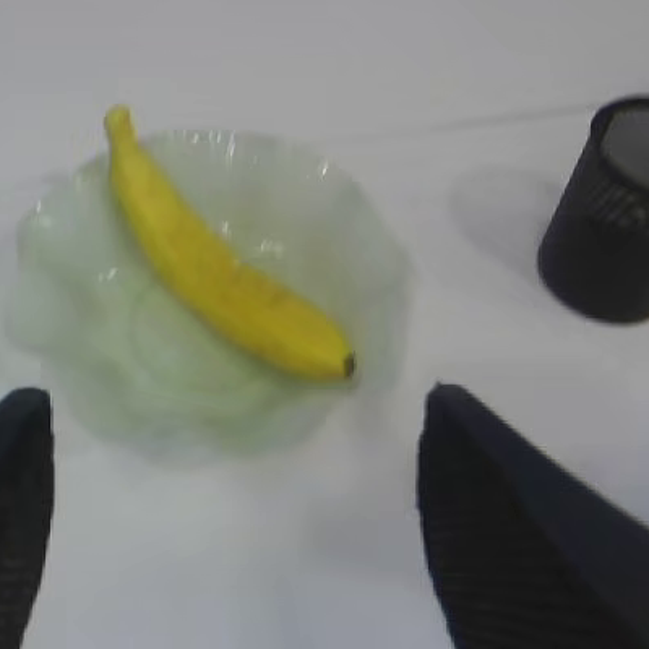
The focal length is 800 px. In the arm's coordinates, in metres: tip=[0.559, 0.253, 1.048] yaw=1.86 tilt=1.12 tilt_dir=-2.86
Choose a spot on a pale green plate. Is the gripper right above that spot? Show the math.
Pale green plate: pixel (68, 310)
Going straight down, the gripper lands: below the image
Error right in the image ≈ -0.084 m
Error up in the image ≈ 0.219 m
Image right, in the arm's axes = (cos(yaw), sin(yaw)) = (cos(1.86), sin(1.86)) = (-0.285, 0.958)
Image up, in the arm's axes = (-sin(yaw), cos(yaw)) = (-0.958, -0.285)
Move = error right × image right + error up × image up = -0.084 × (-0.285, 0.958) + 0.219 × (-0.958, -0.285) = (-0.186, -0.143) m
Goal = tip + move = (0.559, 0.253) + (-0.186, -0.143) = (0.373, 0.110) m
Distance to move = √((-0.186)² + (-0.143)²) = 0.235 m
Lined up (within 0.02 m)? 0.235 ≥ 0.02, so no
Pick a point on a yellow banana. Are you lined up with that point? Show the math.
Yellow banana: pixel (214, 268)
Going straight down, the gripper lands: below the image
Error right in the image ≈ -0.001 m
Error up in the image ≈ 0.241 m
Image right, in the arm's axes = (cos(yaw), sin(yaw)) = (cos(1.86), sin(1.86)) = (-0.285, 0.958)
Image up, in the arm's axes = (-sin(yaw), cos(yaw)) = (-0.958, -0.285)
Move = error right × image right + error up × image up = -0.001 × (-0.285, 0.958) + 0.241 × (-0.958, -0.285) = (-0.231, -0.070) m
Goal = tip + move = (0.559, 0.253) + (-0.231, -0.070) = (0.328, 0.183) m
Distance to move = √((-0.231)² + (-0.070)²) = 0.241 m
Lined up (within 0.02 m)? 0.241 ≥ 0.02, so no
